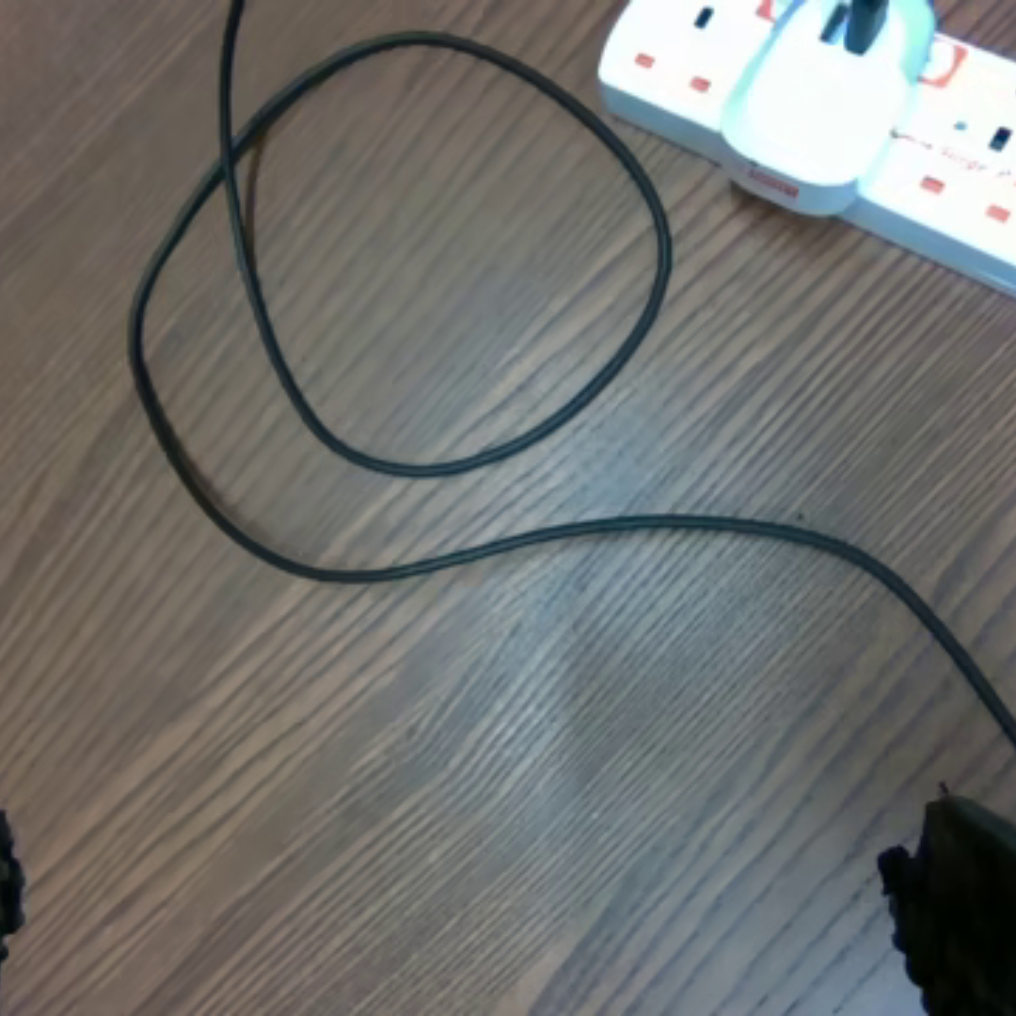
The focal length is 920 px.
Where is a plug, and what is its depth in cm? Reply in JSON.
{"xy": [817, 108], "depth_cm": 28.7}
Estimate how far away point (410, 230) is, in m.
0.371
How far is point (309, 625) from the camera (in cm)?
36.2
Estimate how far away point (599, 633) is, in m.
0.337
